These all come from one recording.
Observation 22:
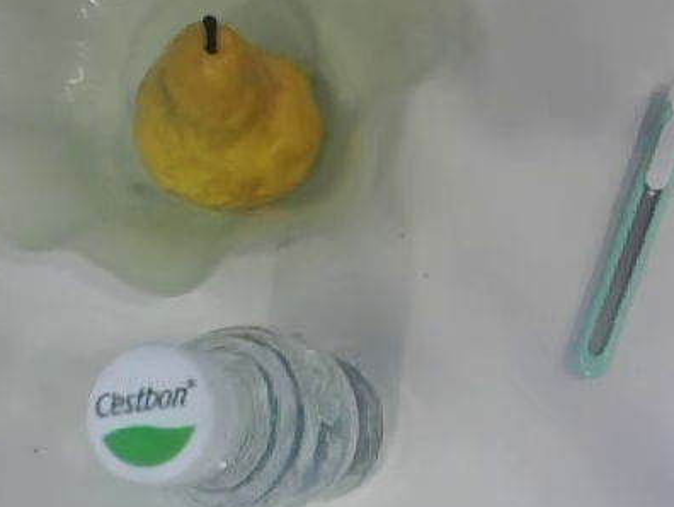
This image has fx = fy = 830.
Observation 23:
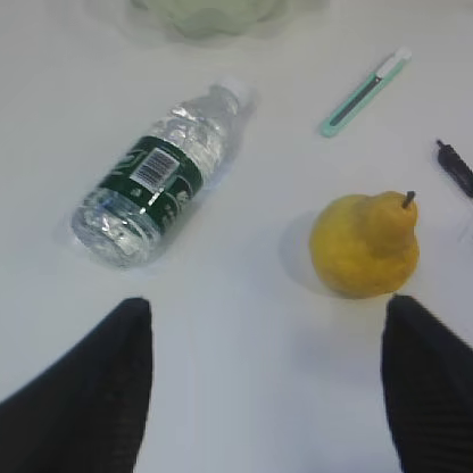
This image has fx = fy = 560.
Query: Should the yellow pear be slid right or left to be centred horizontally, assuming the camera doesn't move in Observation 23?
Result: Left.
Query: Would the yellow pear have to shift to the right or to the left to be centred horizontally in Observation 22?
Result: Right.
